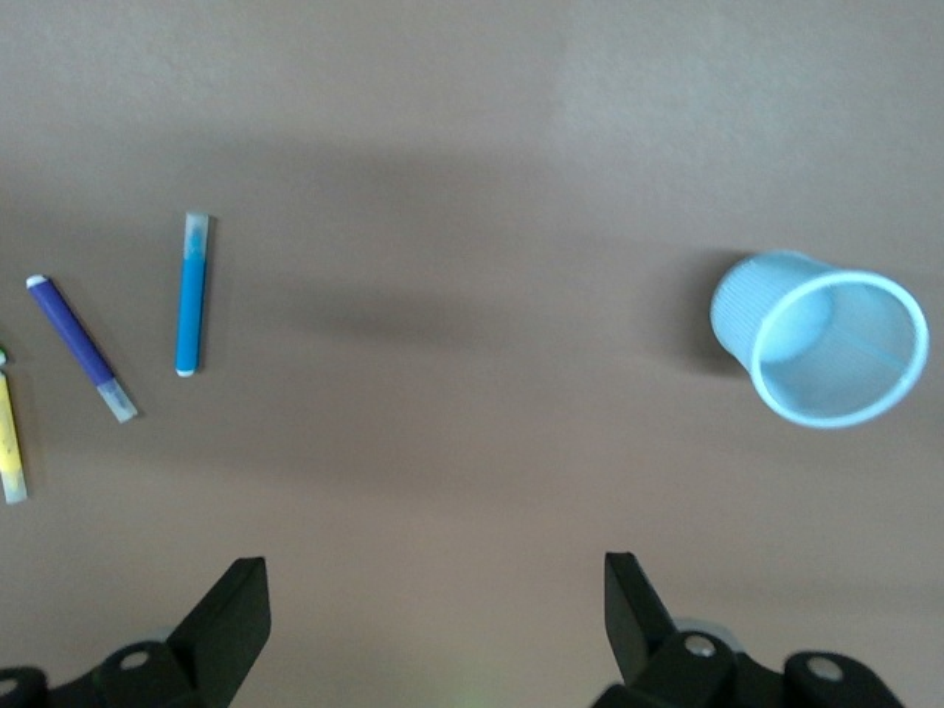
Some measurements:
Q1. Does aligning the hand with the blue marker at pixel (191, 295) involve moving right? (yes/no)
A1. no

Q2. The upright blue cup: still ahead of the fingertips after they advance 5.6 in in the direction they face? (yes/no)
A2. yes

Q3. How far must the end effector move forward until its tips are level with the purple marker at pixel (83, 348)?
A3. about 12.1 in

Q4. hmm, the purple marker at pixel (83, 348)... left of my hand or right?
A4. left

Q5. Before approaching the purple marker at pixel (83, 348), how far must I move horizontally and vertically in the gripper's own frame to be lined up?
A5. 12.1 in left, 1.2 in up

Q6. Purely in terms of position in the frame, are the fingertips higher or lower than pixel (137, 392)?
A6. lower

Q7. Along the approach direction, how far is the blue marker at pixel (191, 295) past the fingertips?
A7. about 11.1 in

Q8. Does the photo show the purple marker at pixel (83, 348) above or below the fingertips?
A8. above

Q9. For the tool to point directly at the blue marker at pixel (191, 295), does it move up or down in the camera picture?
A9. up

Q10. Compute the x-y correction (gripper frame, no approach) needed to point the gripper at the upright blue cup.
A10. 9.9 in right, 1.7 in up

